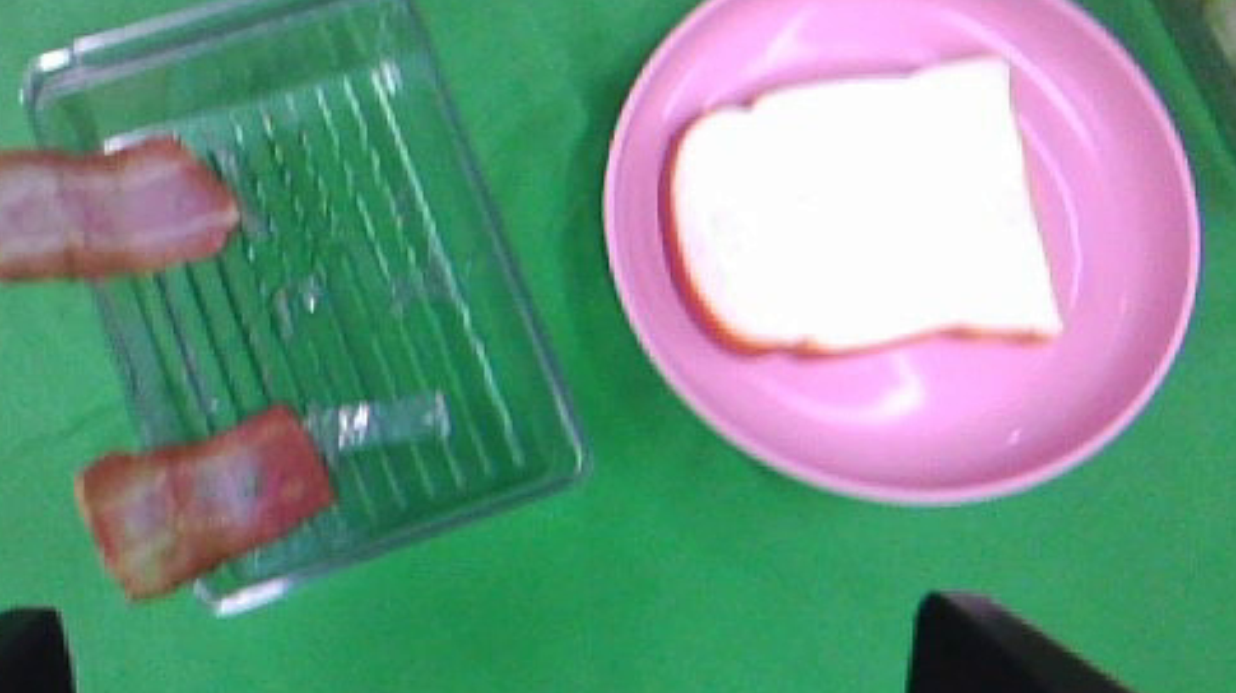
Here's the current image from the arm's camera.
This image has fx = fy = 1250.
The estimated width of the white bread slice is 129 millimeters.
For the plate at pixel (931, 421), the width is 207 millimeters.
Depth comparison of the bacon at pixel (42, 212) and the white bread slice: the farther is the white bread slice.
